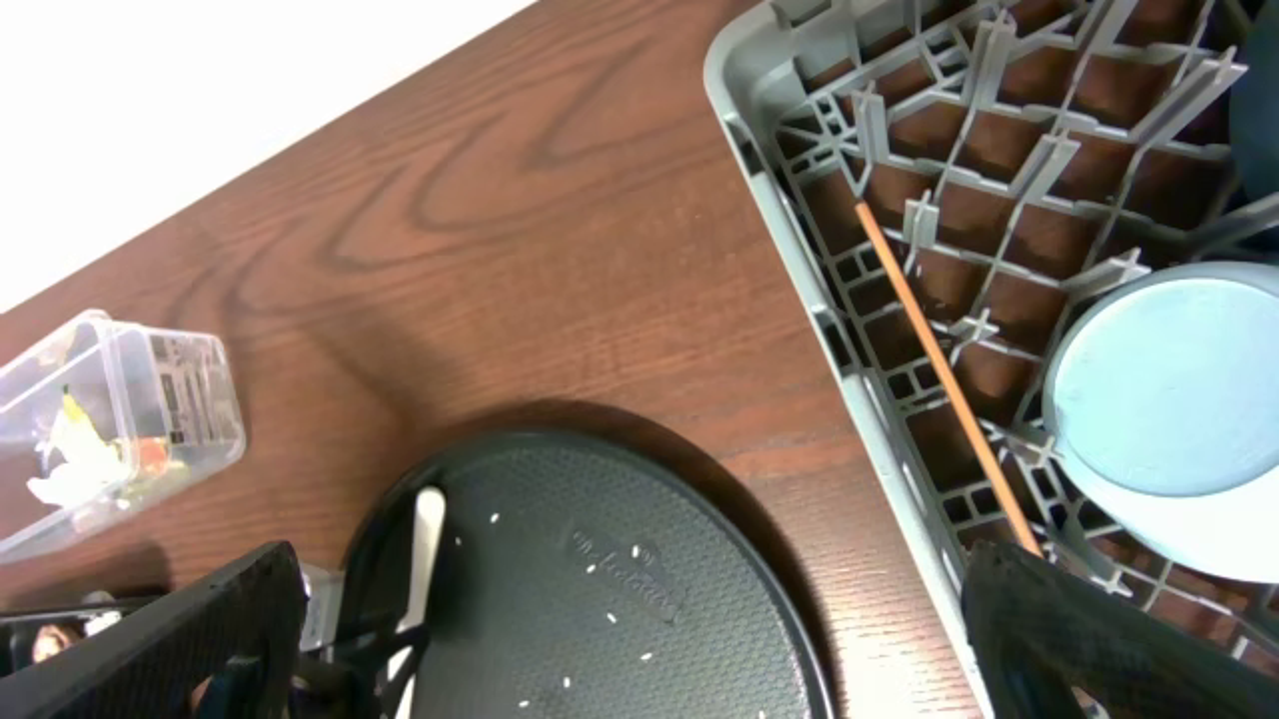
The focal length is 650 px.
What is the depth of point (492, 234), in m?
0.451
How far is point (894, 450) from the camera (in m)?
0.261
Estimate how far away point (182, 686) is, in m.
0.069
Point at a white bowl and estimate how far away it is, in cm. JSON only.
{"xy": [1162, 386], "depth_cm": 22.9}
